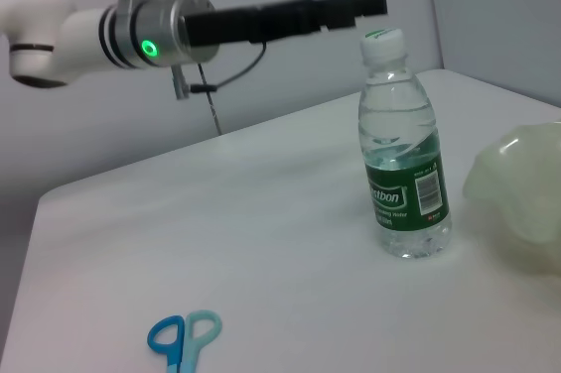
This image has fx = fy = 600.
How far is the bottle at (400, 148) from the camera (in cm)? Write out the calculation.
Actual size ≈ 18.1 cm
Edge pixels: (381, 31), (419, 257)
Size in pixels = √((419 − 381)² + (257 − 31)²) = 229 px
Depth = focal length × actual size ÷ size in pixels = 600 × 18.1 ÷ 229 = 47.4 cm
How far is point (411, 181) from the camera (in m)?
0.448
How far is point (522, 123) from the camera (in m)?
0.677
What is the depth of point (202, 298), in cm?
49.1
